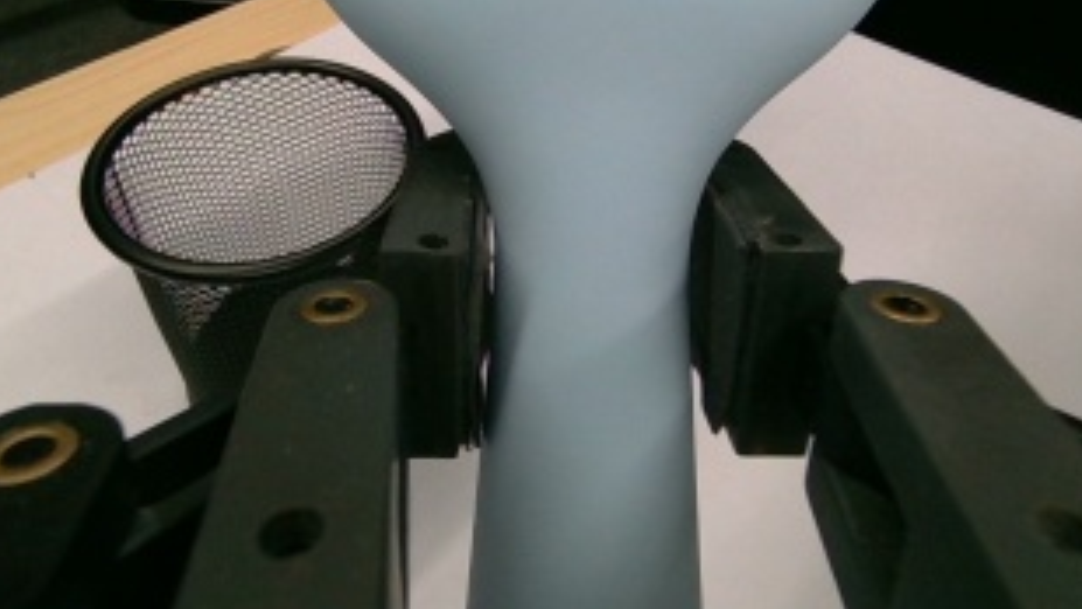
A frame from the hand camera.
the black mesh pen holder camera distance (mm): 255
